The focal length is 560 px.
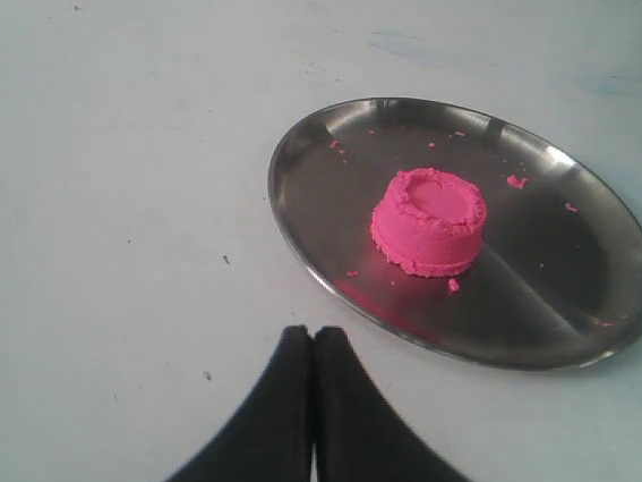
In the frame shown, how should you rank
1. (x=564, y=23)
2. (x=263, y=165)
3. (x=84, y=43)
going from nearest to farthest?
1. (x=263, y=165)
2. (x=84, y=43)
3. (x=564, y=23)

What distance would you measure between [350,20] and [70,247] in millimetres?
442

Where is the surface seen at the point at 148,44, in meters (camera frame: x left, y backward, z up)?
(0.155, -0.496, 0.177)

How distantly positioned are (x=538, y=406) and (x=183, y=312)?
0.18 meters

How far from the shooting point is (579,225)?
0.41m

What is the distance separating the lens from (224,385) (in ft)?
0.84

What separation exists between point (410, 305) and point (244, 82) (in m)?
0.26

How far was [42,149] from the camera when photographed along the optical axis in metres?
0.36

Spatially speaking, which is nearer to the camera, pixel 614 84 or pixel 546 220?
pixel 546 220

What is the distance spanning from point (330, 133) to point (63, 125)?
19.2 cm

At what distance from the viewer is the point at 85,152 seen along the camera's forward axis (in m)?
0.36

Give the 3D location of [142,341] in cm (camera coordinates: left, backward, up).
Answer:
(8.5, -26.6, -4.8)

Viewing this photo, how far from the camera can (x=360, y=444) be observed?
0.07m

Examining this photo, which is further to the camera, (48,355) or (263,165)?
(263,165)

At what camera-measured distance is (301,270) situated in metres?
0.32

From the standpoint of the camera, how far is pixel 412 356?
11.46 inches

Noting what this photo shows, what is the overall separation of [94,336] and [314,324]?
0.11 meters

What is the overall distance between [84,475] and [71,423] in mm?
23

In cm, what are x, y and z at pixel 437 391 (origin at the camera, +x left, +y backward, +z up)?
(-5.7, -27.8, -7.3)

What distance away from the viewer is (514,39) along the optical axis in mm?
669

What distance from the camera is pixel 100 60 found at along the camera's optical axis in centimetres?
45.9

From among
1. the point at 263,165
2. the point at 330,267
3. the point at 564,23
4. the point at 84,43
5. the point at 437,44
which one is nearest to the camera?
the point at 330,267

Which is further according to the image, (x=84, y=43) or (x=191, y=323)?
(x=84, y=43)
